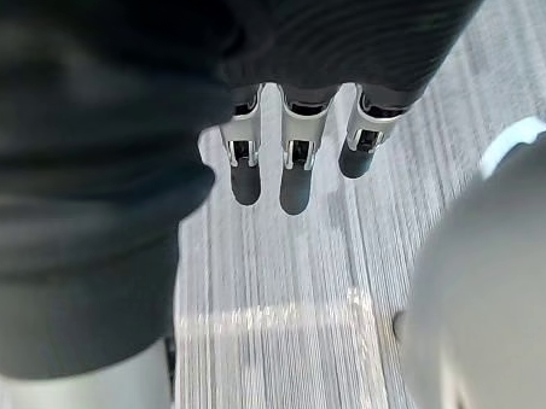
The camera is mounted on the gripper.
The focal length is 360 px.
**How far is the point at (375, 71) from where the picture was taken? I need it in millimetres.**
86 mm

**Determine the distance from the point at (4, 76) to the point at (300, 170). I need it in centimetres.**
13.8 cm

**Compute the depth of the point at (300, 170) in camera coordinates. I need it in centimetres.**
16.9 cm

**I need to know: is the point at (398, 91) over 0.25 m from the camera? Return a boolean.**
False

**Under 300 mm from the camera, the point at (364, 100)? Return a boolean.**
True

